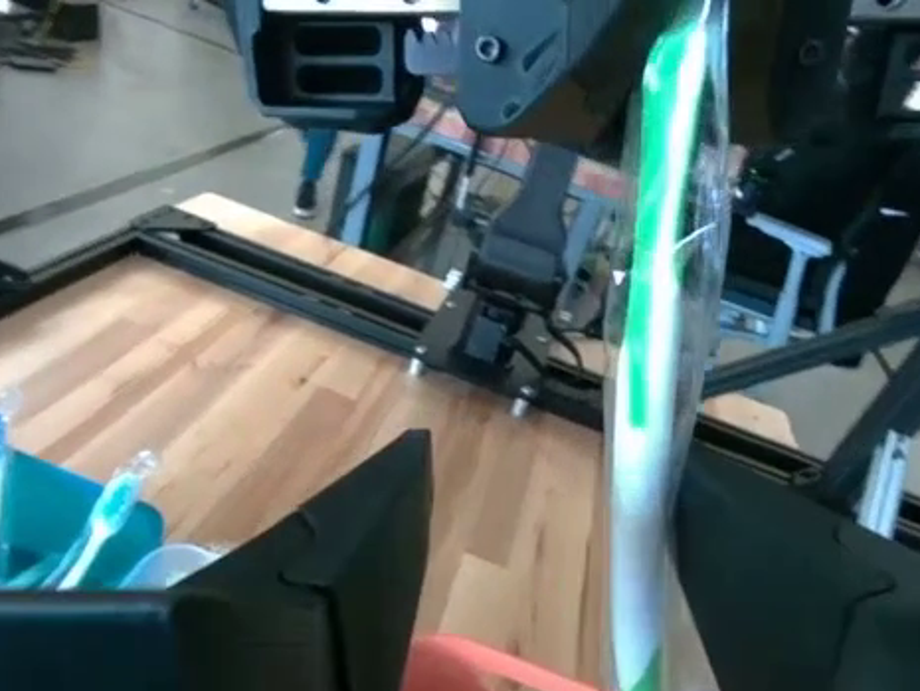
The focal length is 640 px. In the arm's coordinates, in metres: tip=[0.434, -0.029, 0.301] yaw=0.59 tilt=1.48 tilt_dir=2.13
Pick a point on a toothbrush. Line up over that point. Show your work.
Toothbrush: pixel (119, 495)
Spot straight below the gripper: (546, 473)
Error right in the image ~ -0.140 m
Error up in the image ~ 0.167 m (measured parallel to the ground, though from here the point appears below the landing spot)
Image right, in the arm's axes = (cos(yaw), sin(yaw)) = (cos(0.59), sin(0.59)) = (0.831, 0.556)
Image up, in the arm's axes = (-sin(yaw), cos(yaw)) = (-0.556, 0.831)
Move = error right * image right + error up * image up = -0.140 * (0.831, 0.556) + 0.167 * (-0.556, 0.831) = (-0.209, 0.061) m
New position = tip + move = (0.434, -0.029) + (-0.209, 0.061) = (0.225, 0.032) m
Length of the move = sqrt((-0.209)**2 + 0.061**2) = 0.218 m
Lined up already (within 0.02 m)? 0.218 >= 0.02, so no
